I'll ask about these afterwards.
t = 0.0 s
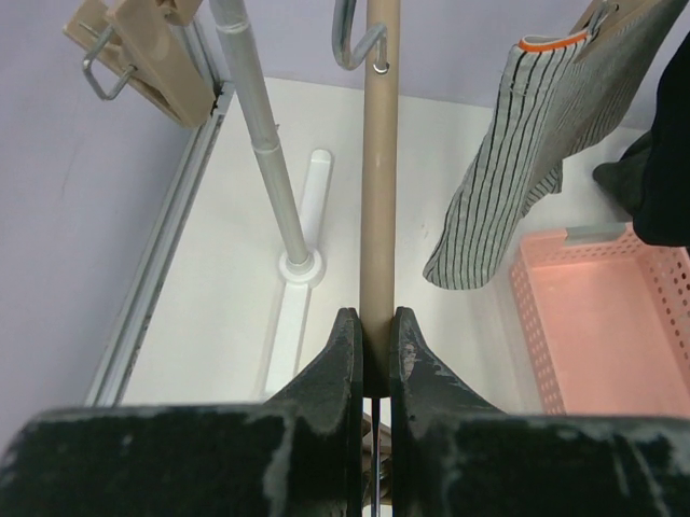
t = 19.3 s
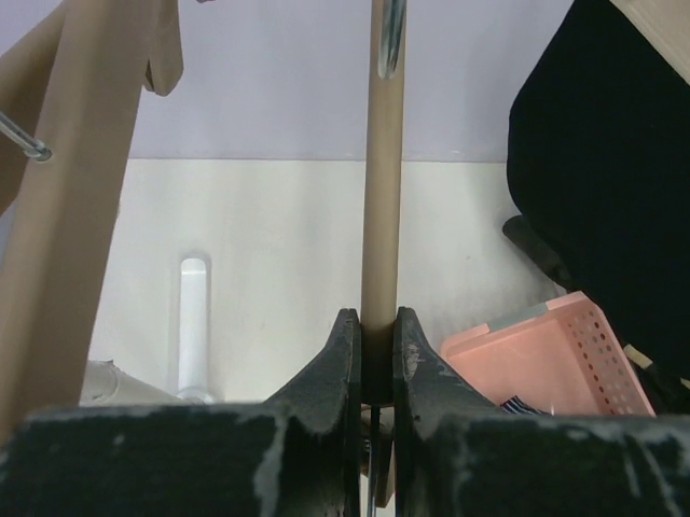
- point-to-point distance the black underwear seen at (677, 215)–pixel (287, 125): 18.0 inches.
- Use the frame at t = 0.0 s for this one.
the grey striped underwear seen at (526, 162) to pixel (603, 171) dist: 18.8 inches.
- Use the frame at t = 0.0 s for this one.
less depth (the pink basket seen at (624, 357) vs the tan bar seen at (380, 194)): The tan bar.
